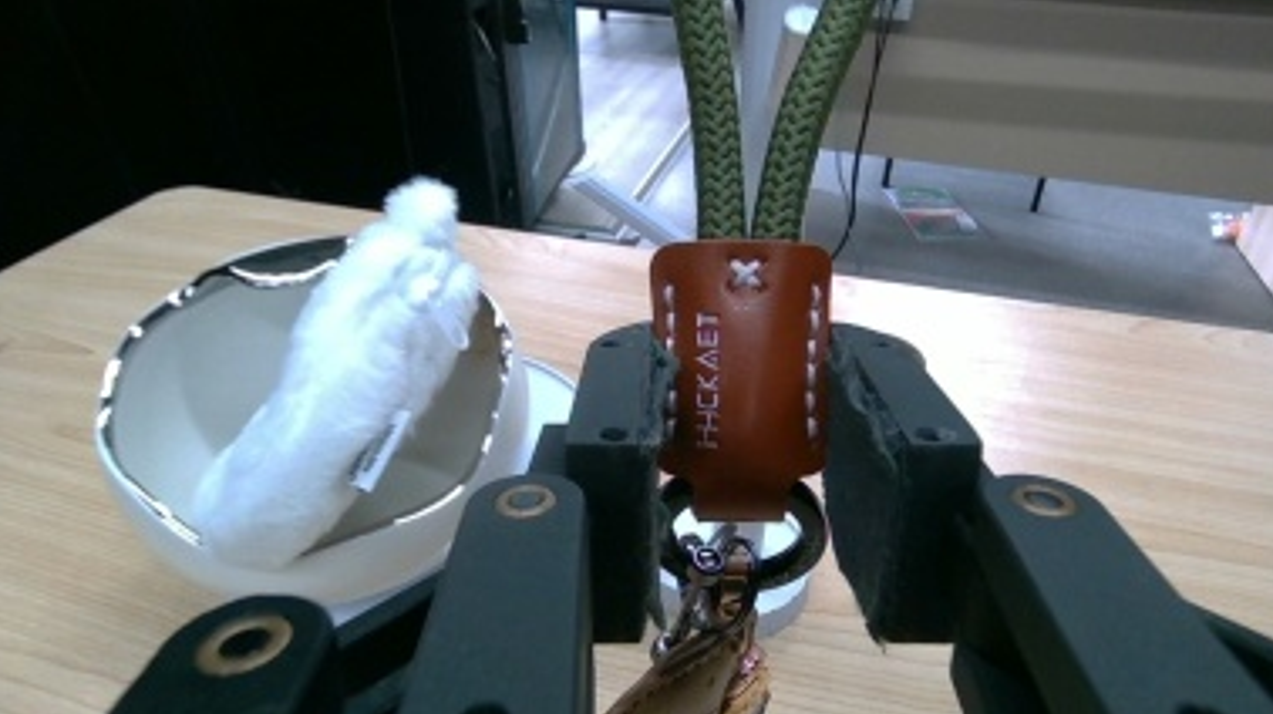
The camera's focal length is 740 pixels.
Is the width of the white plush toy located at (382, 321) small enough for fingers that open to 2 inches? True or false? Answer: True.
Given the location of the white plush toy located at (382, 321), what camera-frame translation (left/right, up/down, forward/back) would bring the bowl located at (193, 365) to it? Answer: Right: 3.9 inches, up: 0.6 inches, back: 2.7 inches.
